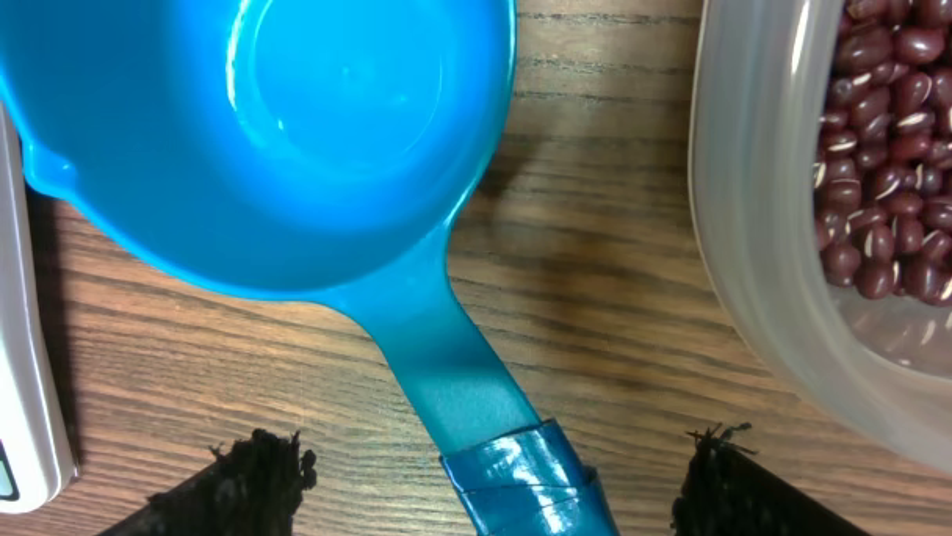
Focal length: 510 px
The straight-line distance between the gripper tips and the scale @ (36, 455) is 5.5 inches.
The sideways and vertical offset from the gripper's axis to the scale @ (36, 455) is 5.2 inches to the left and 1.3 inches down.
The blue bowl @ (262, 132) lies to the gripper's left.
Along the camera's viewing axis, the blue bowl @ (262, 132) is 4.8 inches out.
